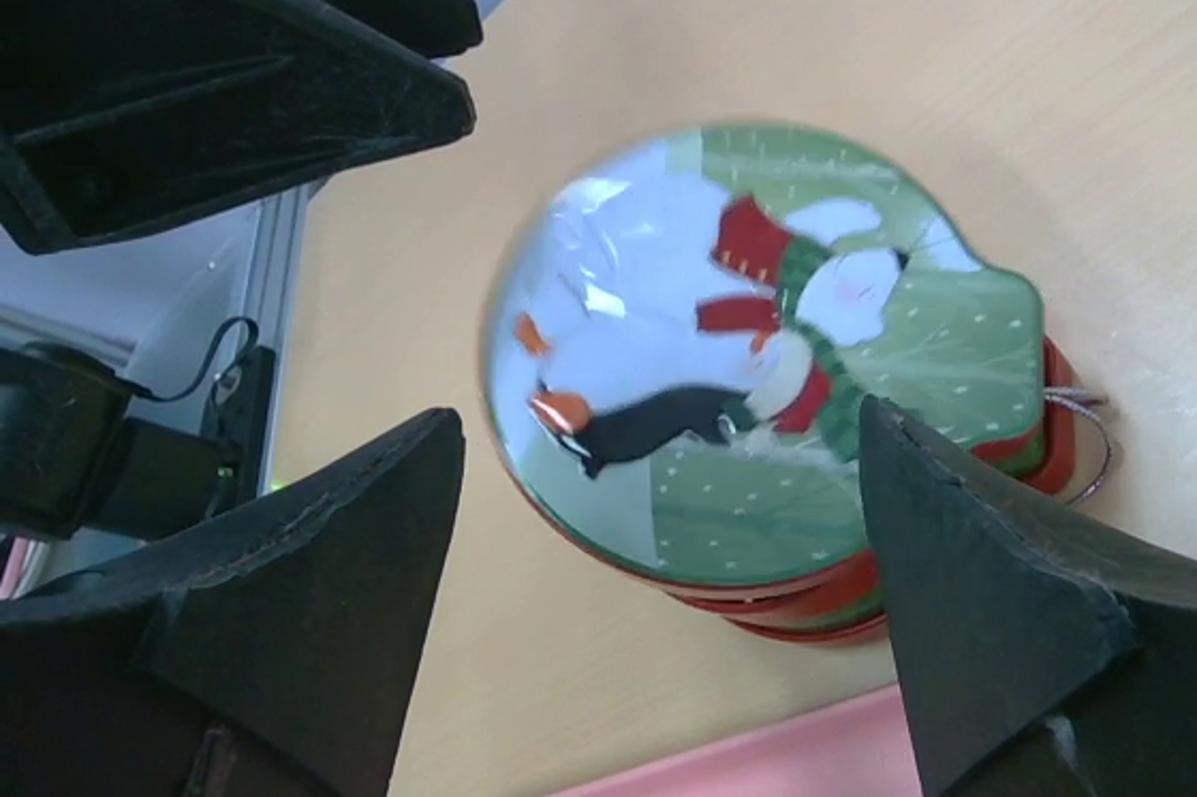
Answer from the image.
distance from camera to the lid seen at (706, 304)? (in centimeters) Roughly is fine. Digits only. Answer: 20
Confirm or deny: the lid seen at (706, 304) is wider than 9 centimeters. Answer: yep
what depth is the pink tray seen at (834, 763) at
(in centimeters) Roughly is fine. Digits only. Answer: 20
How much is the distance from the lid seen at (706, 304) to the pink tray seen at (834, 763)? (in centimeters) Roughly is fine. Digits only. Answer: 11
